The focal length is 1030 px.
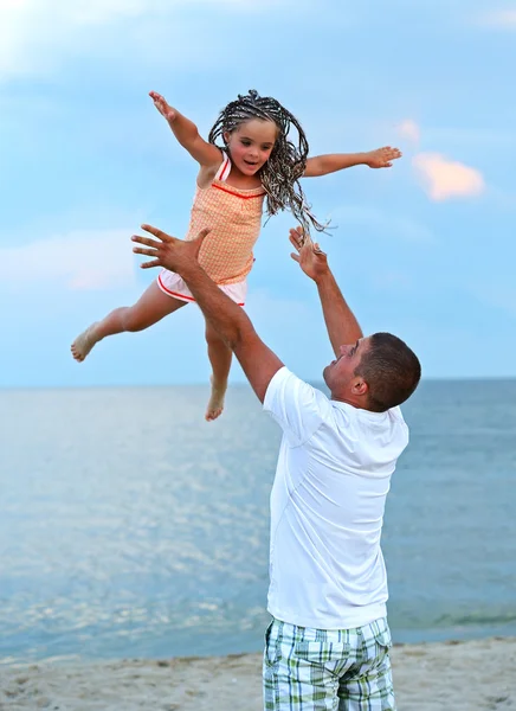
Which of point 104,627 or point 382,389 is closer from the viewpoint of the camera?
point 382,389

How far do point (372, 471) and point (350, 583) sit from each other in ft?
1.33

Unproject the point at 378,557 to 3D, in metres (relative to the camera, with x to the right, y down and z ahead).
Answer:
(0.45, 0.76, 3.86)

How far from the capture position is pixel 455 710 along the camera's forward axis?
28.8 ft

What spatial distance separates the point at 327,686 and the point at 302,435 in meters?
0.88

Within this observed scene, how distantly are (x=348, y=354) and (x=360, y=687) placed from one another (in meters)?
1.21

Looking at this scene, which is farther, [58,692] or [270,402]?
[58,692]

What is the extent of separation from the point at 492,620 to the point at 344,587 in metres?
11.4

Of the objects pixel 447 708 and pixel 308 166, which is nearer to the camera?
pixel 308 166

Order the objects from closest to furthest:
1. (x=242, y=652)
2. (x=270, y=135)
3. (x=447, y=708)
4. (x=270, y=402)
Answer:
1. (x=270, y=402)
2. (x=270, y=135)
3. (x=447, y=708)
4. (x=242, y=652)

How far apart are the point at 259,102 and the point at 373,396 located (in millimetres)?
1375

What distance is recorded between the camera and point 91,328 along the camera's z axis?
5.33m

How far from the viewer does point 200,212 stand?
4.41m

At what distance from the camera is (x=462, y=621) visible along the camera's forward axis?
46.3ft

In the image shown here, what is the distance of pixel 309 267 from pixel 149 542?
19291 millimetres

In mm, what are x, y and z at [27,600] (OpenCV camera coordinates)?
(-3567, 3787, 15922)

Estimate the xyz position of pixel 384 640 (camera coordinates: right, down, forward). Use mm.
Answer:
(456, 1029, 3717)

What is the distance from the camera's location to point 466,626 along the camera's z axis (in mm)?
13820

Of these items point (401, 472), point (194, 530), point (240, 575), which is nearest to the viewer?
point (240, 575)

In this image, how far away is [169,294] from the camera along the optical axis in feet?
15.4

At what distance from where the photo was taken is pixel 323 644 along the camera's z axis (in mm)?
3543

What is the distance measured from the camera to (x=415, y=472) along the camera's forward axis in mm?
37062

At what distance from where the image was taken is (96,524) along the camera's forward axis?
26.2 meters
